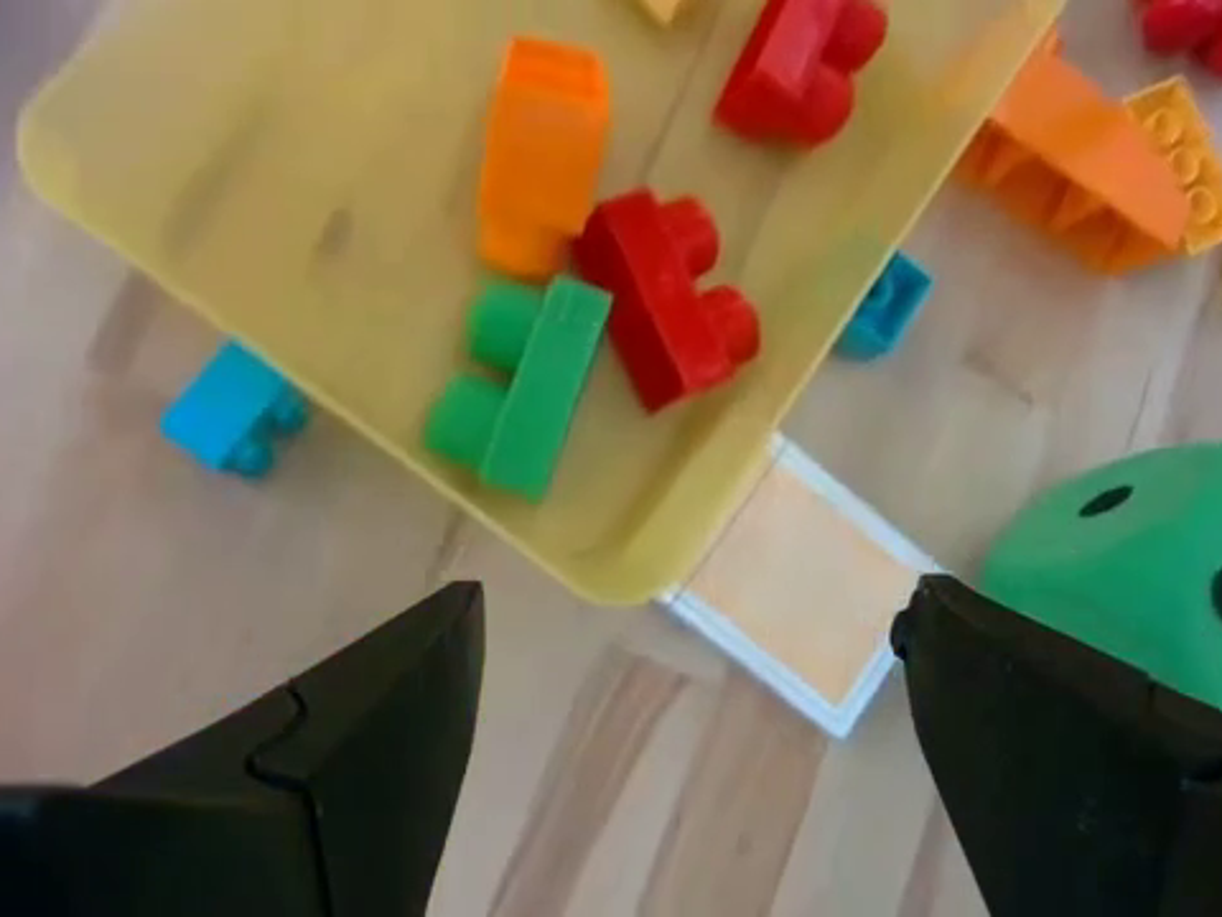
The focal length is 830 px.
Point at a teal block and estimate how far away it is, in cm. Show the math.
Position in the image: (238, 408)
Edges: (200, 463), (272, 370)
Size in the image = sqrt((272 - 200)^2 + (463 - 370)^2) = 118 px
True size ≈ 3.1 cm
Depth = focal length * true size / size in the image = 830 * 3.1 / 118 = 21.8 cm
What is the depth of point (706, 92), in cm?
29.2
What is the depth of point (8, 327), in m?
0.239
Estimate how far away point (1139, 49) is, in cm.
33.4
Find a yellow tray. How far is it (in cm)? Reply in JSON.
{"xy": [255, 128], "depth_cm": 25.8}
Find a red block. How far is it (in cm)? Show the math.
Position in the image: (686, 332)
Edges: (620, 197), (714, 386)
Size in the image = sqrt((714 - 620)^2 + (386 - 197)^2) = 211 px
True size ≈ 6.3 cm
Depth = focal length * true size / size in the image = 830 * 6.3 / 211 = 24.8 cm
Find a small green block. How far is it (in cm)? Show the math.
Position in the image: (497, 429)
Edges: (479, 478), (552, 280)
Size in the image = sqrt((552 - 479)^2 + (478 - 280)^2) = 211 px
True size ≈ 6.1 cm
Depth = focal length * true size / size in the image = 830 * 6.1 / 211 = 24.0 cm
